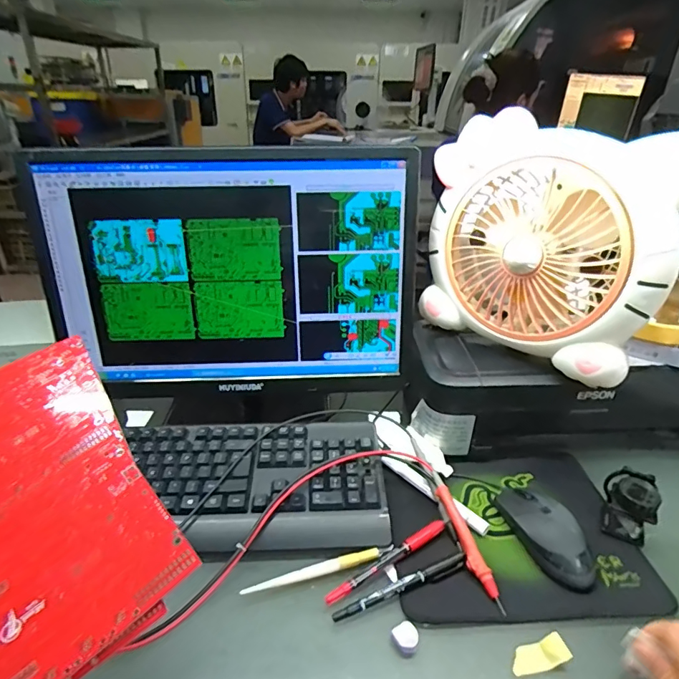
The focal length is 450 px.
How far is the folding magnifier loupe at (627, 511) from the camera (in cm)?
48.4
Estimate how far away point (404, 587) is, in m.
0.417
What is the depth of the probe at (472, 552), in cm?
45.2
